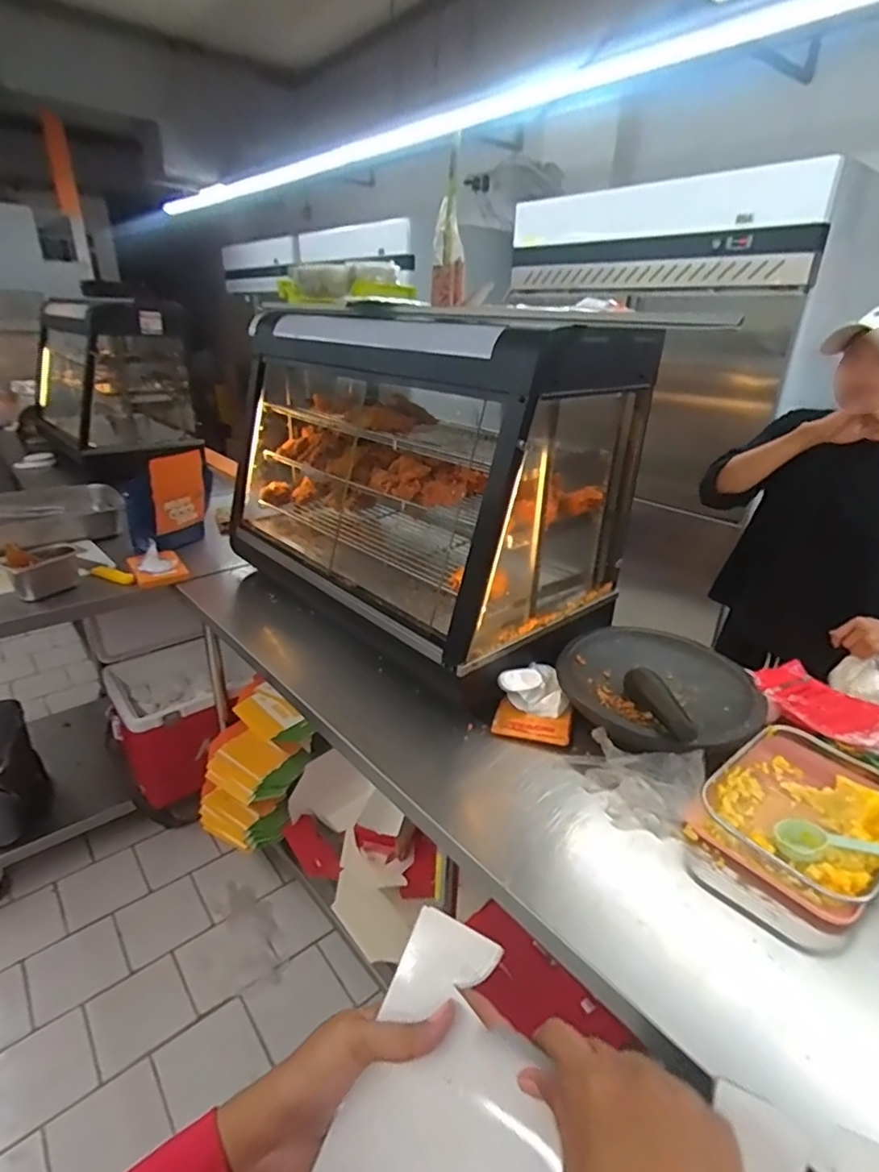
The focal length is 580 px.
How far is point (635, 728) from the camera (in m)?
0.997
